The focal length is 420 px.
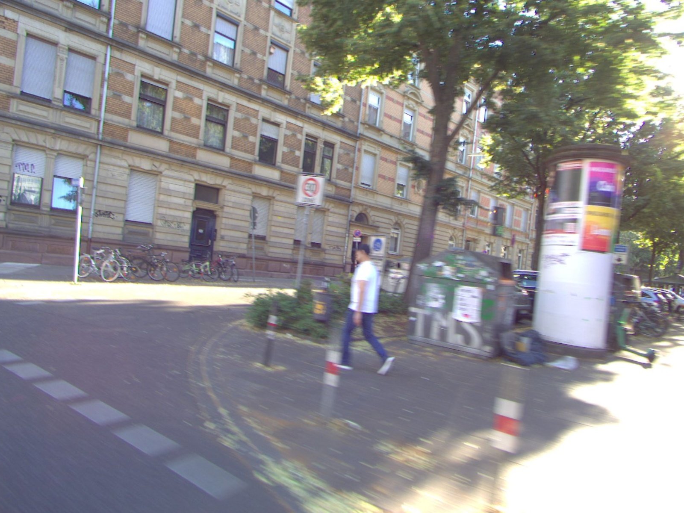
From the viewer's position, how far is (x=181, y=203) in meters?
18.8

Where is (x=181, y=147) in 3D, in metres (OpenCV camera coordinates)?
(-6.89, -4.51, 18.66)

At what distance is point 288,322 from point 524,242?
119 feet

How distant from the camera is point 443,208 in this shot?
10.1 meters

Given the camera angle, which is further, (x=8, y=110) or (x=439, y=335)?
(x=8, y=110)

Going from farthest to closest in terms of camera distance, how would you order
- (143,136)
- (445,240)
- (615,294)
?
(445,240)
(143,136)
(615,294)

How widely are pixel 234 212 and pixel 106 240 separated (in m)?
5.54

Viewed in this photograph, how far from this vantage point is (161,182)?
59.9 feet

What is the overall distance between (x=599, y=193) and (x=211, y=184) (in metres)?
16.1

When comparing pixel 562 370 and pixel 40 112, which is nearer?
pixel 562 370

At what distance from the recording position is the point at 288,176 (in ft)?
72.9

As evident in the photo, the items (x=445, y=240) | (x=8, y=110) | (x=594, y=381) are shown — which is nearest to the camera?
(x=594, y=381)

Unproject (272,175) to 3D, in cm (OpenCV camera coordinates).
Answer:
(-349, -394, 2152)

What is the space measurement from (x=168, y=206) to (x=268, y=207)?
504 centimetres

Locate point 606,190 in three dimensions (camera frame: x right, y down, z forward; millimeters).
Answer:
(5187, -1235, 8085)

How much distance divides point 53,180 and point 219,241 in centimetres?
660

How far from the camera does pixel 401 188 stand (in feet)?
94.7

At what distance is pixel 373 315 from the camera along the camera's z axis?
5.73m

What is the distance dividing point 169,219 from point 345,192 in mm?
10061

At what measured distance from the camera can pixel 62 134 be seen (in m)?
15.8

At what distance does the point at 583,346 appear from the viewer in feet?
26.5

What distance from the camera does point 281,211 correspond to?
72.5 ft

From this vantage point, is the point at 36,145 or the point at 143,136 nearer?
the point at 36,145
